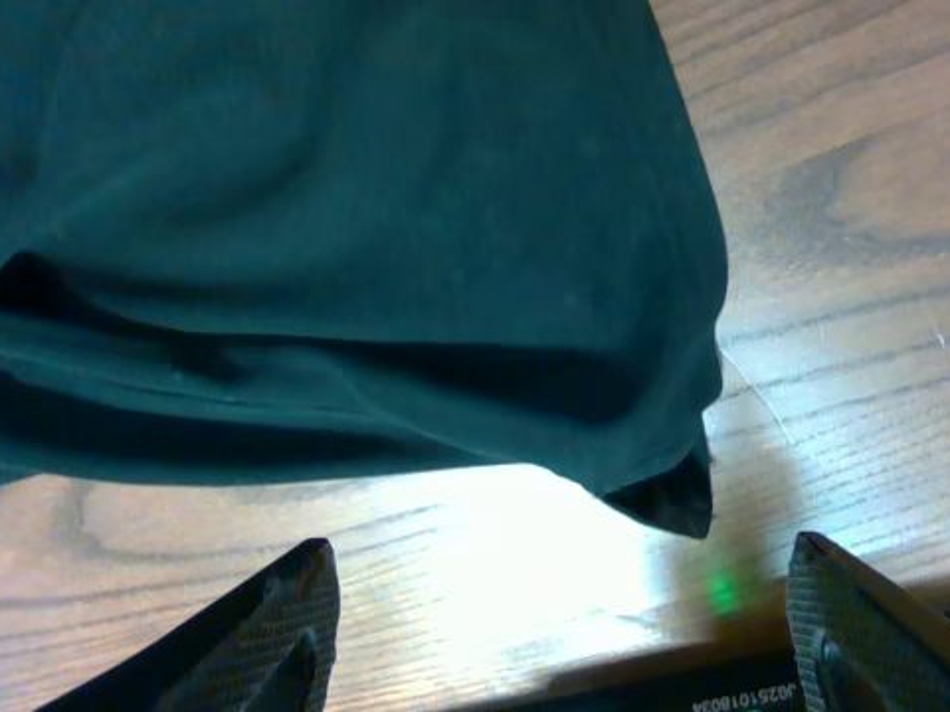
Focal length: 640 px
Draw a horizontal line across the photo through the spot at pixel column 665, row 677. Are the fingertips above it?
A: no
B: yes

B

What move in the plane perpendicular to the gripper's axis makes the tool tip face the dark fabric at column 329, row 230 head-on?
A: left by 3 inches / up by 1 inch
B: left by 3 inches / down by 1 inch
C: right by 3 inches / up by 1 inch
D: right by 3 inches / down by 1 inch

A

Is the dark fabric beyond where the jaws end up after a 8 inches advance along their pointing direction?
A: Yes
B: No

B

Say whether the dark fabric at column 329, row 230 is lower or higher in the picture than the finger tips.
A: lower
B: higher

B

